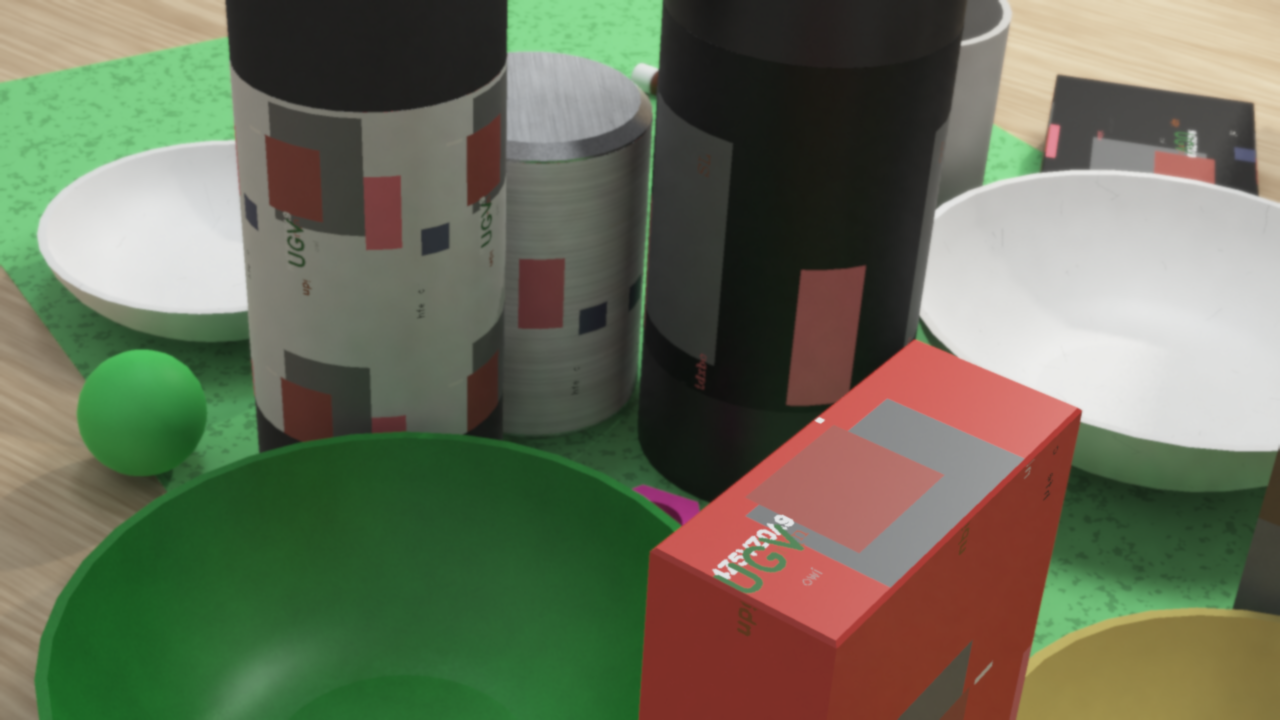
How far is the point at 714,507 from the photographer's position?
0.337 metres

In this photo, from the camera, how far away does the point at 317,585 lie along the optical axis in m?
0.538

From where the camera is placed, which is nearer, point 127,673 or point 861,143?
point 127,673

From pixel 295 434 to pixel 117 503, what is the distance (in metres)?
0.076

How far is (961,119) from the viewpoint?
2.270ft

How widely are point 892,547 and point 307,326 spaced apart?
0.820 feet

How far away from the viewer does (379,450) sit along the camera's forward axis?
1.783 feet

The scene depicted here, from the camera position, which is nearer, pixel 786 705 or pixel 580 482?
pixel 786 705

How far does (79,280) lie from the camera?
2.209 feet

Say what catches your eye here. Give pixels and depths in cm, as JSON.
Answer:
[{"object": "bowl", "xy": [1123, 316], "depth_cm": 70.4}]

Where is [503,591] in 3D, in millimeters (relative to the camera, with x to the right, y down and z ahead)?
(-39, 66, 541)

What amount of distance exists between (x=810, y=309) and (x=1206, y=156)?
0.275m

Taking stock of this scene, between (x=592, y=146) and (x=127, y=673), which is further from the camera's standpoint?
(x=592, y=146)

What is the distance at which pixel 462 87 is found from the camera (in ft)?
1.654

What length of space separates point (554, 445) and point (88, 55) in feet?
1.192

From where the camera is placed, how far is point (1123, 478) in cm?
59.8

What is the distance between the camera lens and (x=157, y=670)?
50.1 centimetres

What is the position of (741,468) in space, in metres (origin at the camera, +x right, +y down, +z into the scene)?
(0.032, 0.034, 0.598)
